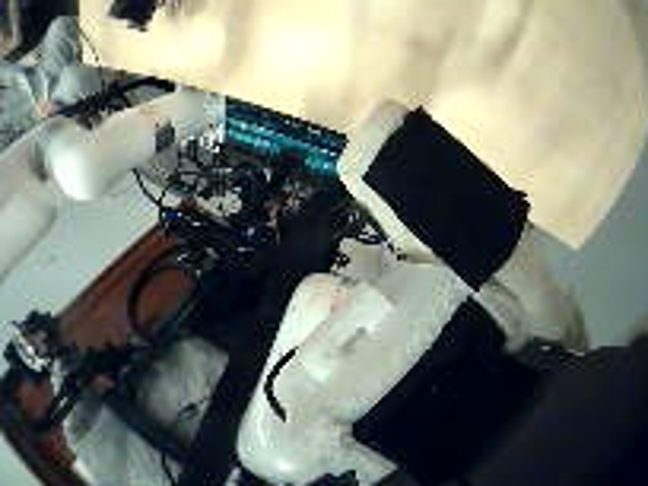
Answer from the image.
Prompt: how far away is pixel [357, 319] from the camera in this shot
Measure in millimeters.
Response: 147 mm

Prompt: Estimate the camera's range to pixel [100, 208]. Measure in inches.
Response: 52.8 in

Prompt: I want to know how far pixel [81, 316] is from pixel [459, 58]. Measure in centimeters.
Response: 185.2 cm

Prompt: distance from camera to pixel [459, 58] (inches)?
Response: 8.7 in

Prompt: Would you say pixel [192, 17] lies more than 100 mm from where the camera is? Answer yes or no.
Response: yes

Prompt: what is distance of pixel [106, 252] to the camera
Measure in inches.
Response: 47.9 in

